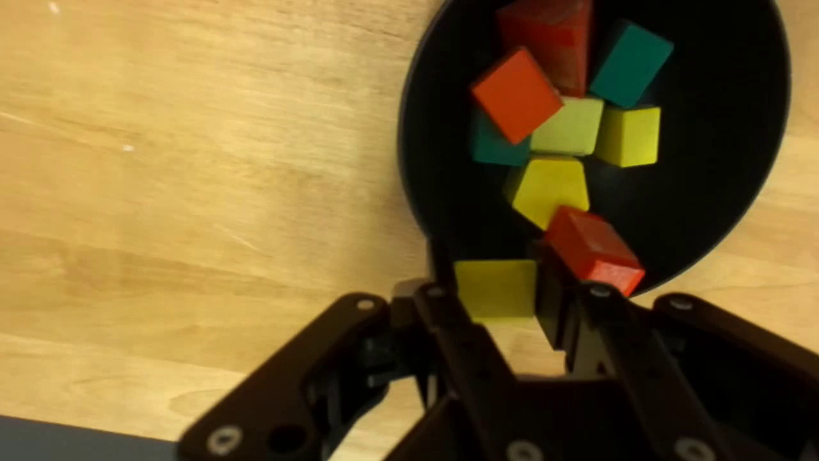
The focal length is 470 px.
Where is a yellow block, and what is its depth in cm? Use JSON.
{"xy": [496, 288], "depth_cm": 15.8}
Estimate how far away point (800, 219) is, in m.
0.291
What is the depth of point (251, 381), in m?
0.091
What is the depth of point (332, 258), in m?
0.297
